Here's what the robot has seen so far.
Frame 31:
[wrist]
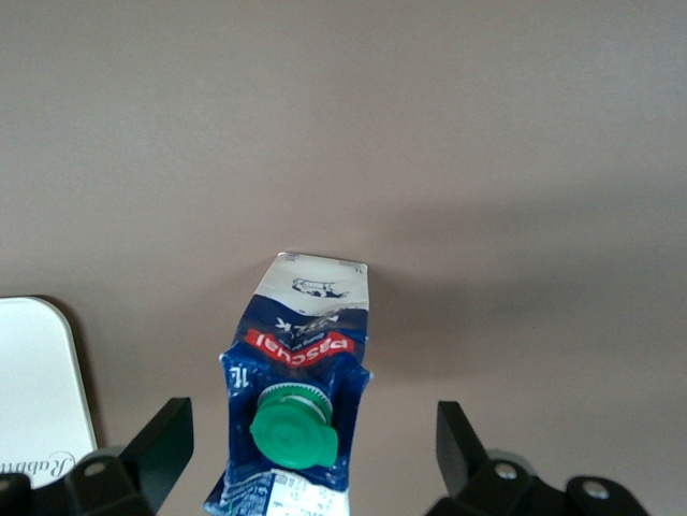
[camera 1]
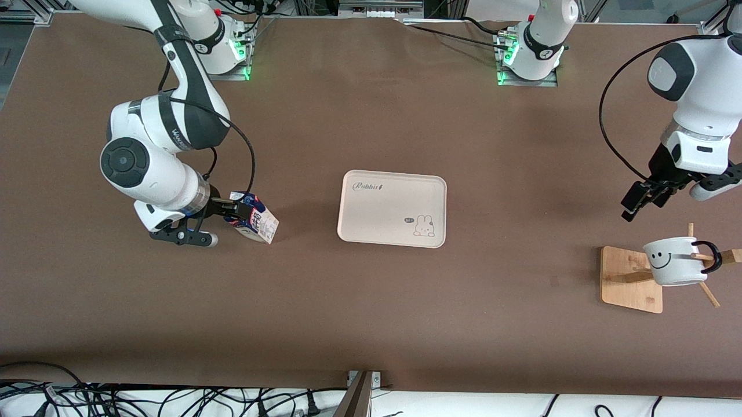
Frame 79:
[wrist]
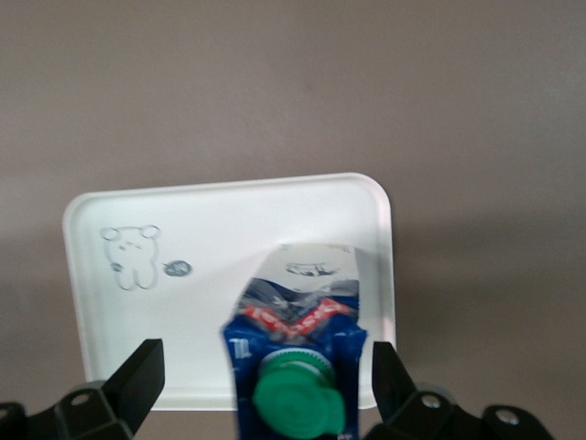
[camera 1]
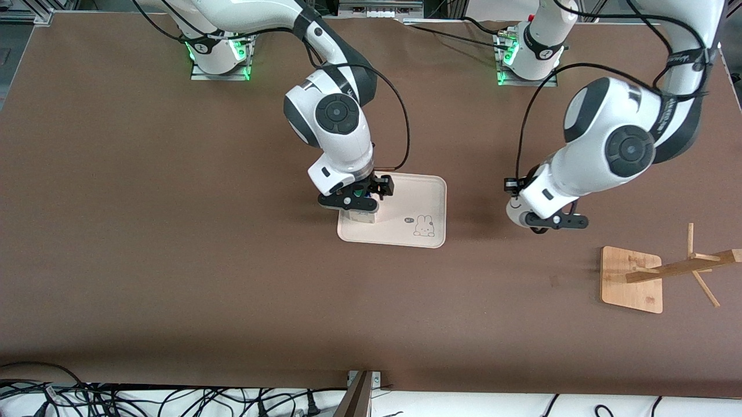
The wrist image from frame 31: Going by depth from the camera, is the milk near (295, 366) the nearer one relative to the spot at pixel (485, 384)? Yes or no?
Yes.
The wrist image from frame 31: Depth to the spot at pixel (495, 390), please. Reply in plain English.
14.6 inches.
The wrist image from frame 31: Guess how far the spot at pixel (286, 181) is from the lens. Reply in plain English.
Looks like 13.1 inches.
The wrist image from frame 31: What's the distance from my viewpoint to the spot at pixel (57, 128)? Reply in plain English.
The depth is 12.9 inches.
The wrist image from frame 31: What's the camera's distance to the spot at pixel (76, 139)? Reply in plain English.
Roughly 13.0 inches.
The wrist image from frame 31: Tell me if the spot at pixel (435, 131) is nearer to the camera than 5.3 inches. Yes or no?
No.
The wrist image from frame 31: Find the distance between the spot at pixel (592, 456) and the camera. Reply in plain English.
Estimated at 15.2 inches.
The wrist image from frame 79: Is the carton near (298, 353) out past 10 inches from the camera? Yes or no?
No.
